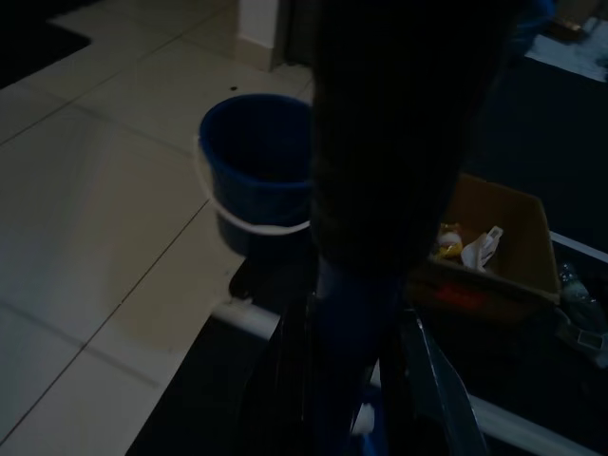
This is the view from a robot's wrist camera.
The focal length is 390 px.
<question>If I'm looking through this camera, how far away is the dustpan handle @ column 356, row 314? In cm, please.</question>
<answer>About 7 cm.</answer>
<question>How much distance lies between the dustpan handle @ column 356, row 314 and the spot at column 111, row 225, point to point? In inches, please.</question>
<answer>About 37 in.</answer>
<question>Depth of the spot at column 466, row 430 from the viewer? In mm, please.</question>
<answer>About 65 mm.</answer>
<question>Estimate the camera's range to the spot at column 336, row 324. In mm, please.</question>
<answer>About 77 mm.</answer>
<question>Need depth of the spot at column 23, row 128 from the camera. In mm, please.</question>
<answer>About 1009 mm.</answer>
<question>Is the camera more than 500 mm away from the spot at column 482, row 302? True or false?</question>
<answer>True.</answer>
